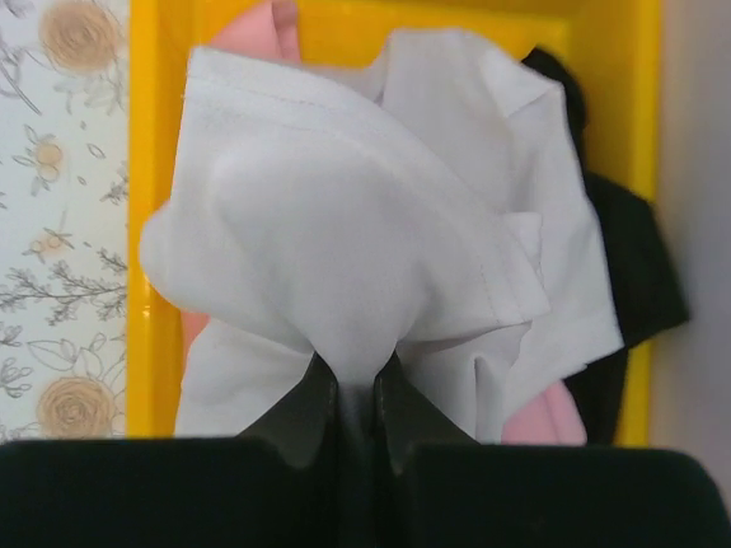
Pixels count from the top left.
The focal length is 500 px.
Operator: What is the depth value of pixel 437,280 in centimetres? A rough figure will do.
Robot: about 13 centimetres
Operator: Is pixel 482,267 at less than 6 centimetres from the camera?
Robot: nope
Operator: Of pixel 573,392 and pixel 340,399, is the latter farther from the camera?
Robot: nope
